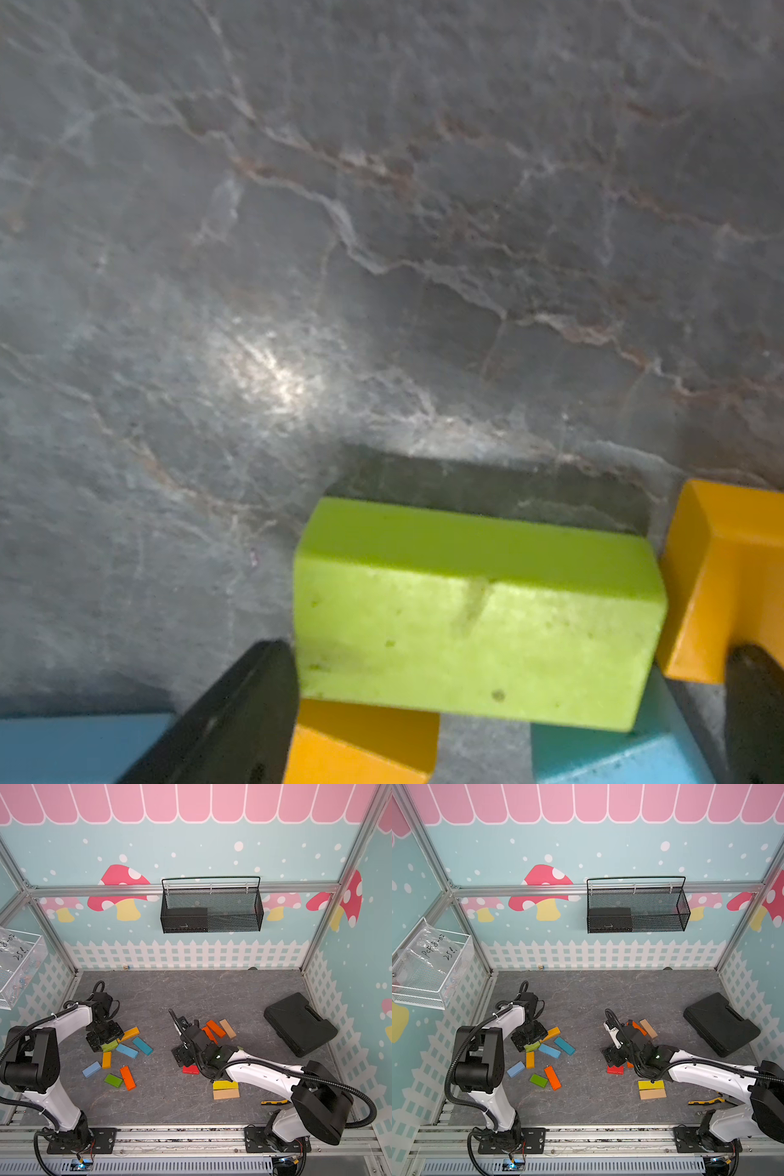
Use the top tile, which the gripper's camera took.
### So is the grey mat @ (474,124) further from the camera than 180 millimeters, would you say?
No.

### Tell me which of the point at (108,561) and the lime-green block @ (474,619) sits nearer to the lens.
The lime-green block @ (474,619) is closer.

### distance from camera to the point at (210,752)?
Depth: 8.2 centimeters.

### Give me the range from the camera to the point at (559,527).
Somewhere near 9.9 centimeters.

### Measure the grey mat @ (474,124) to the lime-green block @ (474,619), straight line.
I get 7.1 centimeters.

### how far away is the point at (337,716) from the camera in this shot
Roughly 11.2 centimeters from the viewpoint.

